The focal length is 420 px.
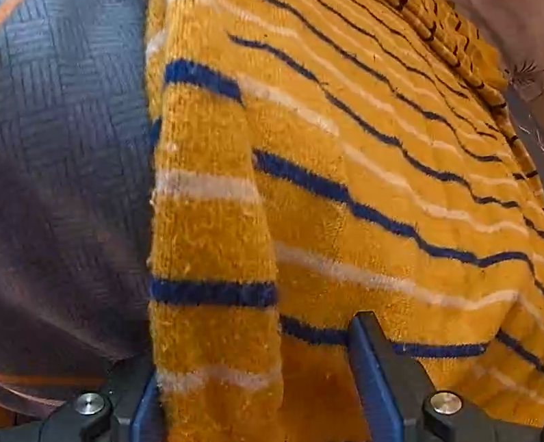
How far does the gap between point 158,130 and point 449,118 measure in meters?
0.20

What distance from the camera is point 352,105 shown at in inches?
6.04

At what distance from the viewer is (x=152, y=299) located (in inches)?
3.13

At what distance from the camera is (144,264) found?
0.09 m

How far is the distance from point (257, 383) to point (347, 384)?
4.3 centimetres

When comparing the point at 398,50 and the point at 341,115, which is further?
the point at 398,50

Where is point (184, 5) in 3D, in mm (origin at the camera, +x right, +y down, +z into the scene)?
(-20, -50, 88)

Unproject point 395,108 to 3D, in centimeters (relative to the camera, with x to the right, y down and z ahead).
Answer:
(5.6, -5.1, 18.1)

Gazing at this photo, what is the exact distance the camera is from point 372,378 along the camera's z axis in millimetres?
89

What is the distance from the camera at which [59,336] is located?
102mm

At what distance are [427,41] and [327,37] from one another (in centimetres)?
19.3

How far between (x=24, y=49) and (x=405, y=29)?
266mm

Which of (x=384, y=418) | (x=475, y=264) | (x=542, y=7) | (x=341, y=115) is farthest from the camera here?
(x=542, y=7)

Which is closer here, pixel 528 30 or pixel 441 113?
pixel 441 113

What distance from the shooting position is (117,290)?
0.09m

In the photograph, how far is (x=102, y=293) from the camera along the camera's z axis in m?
0.09

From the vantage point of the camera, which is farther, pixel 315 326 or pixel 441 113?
pixel 441 113

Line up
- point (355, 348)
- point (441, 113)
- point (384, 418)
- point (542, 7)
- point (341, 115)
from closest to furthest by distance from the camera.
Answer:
point (384, 418) → point (355, 348) → point (341, 115) → point (441, 113) → point (542, 7)

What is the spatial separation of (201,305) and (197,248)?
0.46 inches

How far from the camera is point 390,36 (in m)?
0.24

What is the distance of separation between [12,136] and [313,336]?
0.295 feet

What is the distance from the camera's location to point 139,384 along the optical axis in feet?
0.27

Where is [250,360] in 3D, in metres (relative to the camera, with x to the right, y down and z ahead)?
(-0.005, 0.030, 0.088)
